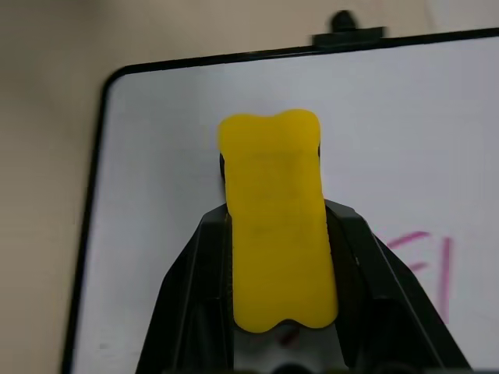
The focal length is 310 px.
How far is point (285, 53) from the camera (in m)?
0.131
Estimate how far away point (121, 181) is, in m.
0.115
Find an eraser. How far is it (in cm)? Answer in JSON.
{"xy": [273, 195], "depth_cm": 9.0}
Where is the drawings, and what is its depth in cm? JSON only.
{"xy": [447, 269], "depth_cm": 9.7}
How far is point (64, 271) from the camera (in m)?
0.108
